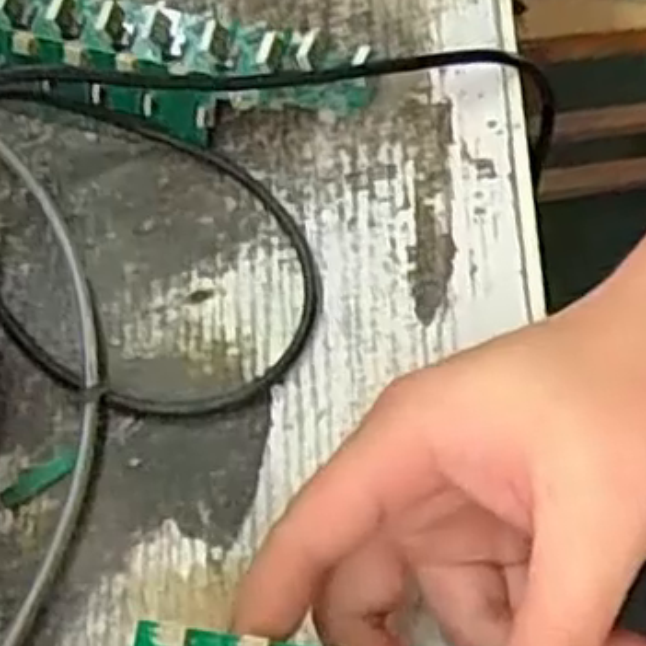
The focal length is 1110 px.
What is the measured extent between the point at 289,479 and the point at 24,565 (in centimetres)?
8.3

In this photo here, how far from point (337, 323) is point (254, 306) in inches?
1.09

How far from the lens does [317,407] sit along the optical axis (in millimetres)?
347

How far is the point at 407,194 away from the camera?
0.382 metres

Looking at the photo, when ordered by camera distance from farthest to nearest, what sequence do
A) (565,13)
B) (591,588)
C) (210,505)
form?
(565,13)
(210,505)
(591,588)

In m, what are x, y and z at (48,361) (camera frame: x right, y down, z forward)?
(-0.088, 0.012, 0.354)

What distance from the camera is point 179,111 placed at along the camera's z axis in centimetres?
38.4

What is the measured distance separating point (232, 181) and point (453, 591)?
16.2 centimetres

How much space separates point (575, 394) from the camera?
0.267m

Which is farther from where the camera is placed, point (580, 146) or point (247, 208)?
point (580, 146)

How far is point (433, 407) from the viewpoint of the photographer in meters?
0.271

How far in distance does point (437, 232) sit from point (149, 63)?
0.114m

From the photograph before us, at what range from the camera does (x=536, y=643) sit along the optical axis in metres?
0.257

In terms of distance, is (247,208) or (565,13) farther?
(565,13)

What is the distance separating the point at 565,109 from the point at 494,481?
0.894m

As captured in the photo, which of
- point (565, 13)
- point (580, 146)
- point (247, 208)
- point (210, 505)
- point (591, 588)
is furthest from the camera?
point (580, 146)

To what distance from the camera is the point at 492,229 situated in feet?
1.232

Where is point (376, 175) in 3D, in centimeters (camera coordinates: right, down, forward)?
(1.8, -5.1, 38.6)

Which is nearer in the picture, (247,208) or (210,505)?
(210,505)

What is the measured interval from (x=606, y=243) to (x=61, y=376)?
88.0cm

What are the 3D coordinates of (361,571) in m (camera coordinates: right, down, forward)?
(0.010, 0.063, 0.287)

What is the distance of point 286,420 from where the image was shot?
1.132ft

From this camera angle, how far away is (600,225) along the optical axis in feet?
3.727
